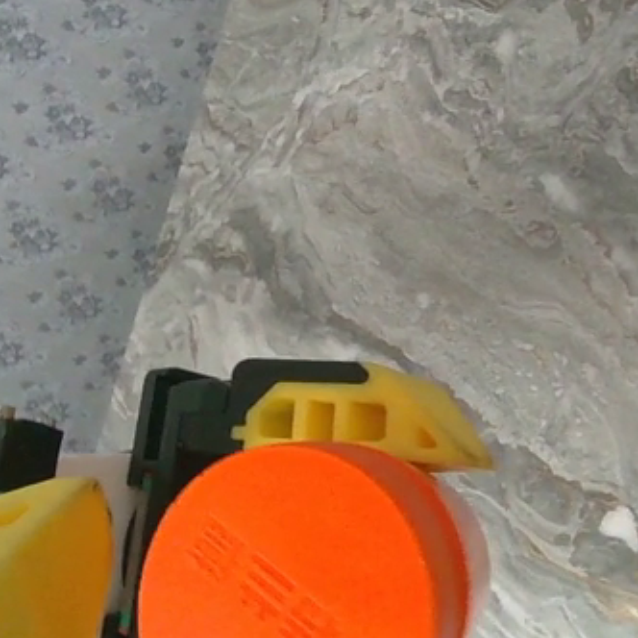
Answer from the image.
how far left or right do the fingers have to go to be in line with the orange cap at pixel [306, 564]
12 millimetres to the left.

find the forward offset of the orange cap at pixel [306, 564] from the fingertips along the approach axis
12 millimetres.

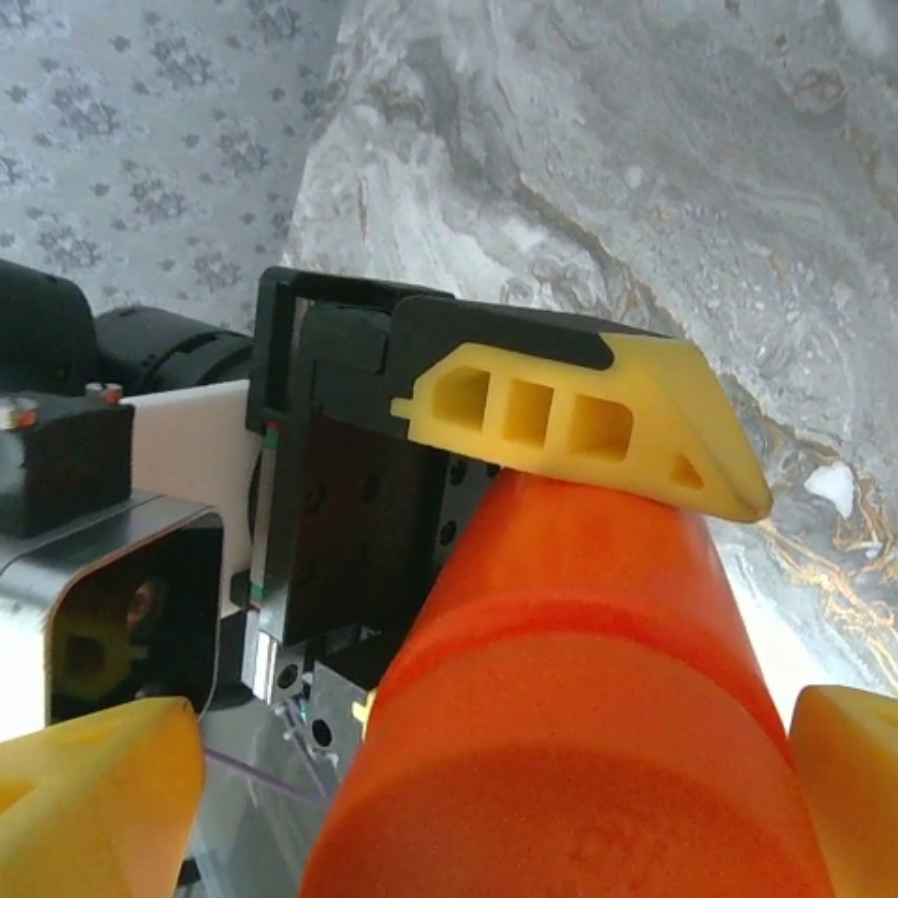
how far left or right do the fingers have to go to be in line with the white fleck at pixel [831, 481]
137 millimetres to the right.

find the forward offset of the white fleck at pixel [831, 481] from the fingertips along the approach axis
188 millimetres.

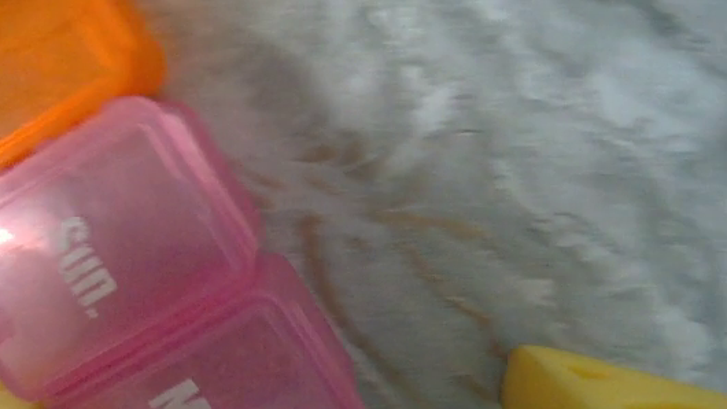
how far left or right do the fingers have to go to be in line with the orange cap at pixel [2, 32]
37 millimetres to the left.

